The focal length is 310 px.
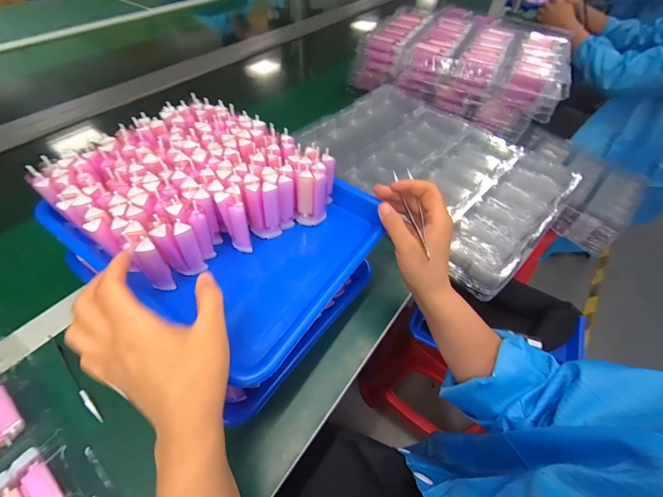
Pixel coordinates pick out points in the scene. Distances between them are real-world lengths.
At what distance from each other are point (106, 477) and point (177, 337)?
190mm

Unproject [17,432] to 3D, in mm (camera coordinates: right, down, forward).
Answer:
(-291, 171, 286)

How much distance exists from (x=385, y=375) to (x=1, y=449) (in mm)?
777

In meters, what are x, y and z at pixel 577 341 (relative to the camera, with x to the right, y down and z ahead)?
(0.509, 0.192, 0.639)

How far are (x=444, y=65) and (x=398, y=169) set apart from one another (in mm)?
257

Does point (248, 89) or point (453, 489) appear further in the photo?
point (248, 89)

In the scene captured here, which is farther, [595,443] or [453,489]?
[453,489]

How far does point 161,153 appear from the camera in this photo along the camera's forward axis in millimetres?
340

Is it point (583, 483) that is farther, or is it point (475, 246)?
point (475, 246)

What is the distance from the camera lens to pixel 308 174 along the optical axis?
1.047ft

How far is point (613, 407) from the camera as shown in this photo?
24.9cm

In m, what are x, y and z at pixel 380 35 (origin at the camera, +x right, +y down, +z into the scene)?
(0.105, -0.456, 0.658)

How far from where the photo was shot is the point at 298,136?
570 mm

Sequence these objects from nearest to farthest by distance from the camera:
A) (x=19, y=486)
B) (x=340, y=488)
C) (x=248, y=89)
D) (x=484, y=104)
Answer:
(x=19, y=486) → (x=340, y=488) → (x=484, y=104) → (x=248, y=89)

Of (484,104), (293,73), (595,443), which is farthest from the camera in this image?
(293,73)

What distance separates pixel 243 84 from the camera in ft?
4.078

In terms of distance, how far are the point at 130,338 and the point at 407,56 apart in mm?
693

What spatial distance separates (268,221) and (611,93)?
4.063 feet

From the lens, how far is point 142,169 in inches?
12.61

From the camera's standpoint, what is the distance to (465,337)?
32.1 cm

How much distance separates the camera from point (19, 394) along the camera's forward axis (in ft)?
0.962

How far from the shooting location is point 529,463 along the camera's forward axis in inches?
11.28

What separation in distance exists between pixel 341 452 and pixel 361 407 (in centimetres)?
65.3
